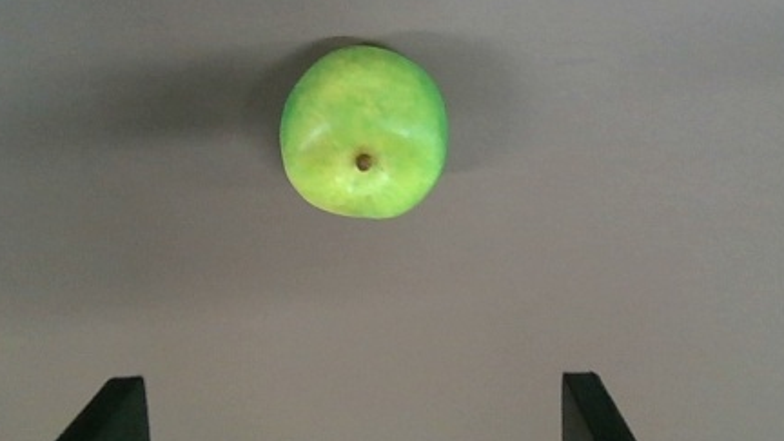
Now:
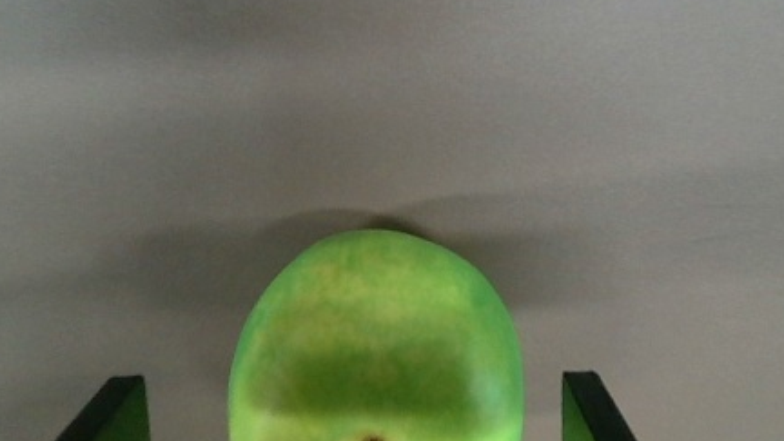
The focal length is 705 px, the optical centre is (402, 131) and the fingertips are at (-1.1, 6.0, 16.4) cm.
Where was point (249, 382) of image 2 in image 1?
[297, 121]
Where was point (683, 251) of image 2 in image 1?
[553, 66]
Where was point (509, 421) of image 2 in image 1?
[438, 145]
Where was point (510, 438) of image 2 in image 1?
[439, 152]
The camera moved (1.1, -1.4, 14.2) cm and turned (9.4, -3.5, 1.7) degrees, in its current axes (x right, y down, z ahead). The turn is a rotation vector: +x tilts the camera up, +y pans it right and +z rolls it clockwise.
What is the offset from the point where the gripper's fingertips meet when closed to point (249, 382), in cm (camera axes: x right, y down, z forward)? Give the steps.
Match in image 1: (297, 121)
Lens distortion: small
Corrected for the turn = (297, 121) rotated by (-9.4, 3.5, -1.7) degrees = (341, 240)
Shift in y = 240 - 382 = -142 px
Pixels from centre = 240 - 131 = 109 px
Depth = (focal length * move down - pixels from centre * move ahead) / shift = (705 * (-1.4) - 109 * 14.2) / (-142) = (-987 - 1547.8) / (-142) = -2534.8 / (-142) = 17.9 cm
Right of the camera = (x - centre x) * depth / focal length = (249 - 402) * 17.9 / 705 = -3.9 cm
Down from the camera = (y - centre y) * depth / focal length = (382 - 131) * 17.9 / 705 = 6.4 cm
From the fingertips = (right, down, depth) - fingertips = (-3.9, 6.4, 17.9) - (-1.1, 6.0, 16.4) = (-2.8, 0.4, 1.5) cm
Between the fingers? maybe
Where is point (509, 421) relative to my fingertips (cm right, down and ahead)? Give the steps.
Match in image 1: (438, 145)
Lens distortion: small
Corrected for the turn = (438, 145) rotated by (-9.4, 3.5, -1.7) degrees = (485, 261)
Shift in y = 261 - 421 = -160 px
Pixels from centre = 261 - 131 = 130 px
Depth = (focal length * move down - pixels from centre * move ahead) / shift = (705 * (-1.4) - 130 * 14.2) / (-160) = (-987 - 1846) / (-160) = -2833 / (-160) = 17.7 cm
Right of the camera = (x - centre x) * depth / focal length = (509 - 402) * 17.7 / 705 = 2.7 cm
Down from the camera = (y - centre y) * depth / focal length = (421 - 131) * 17.7 / 705 = 7.3 cm
From the fingertips = (right, down, depth) - fingertips = (2.7, 7.3, 17.7) - (-1.1, 6.0, 16.4) = (3.8, 1.3, 1.3) cm
Between the fingers? maybe
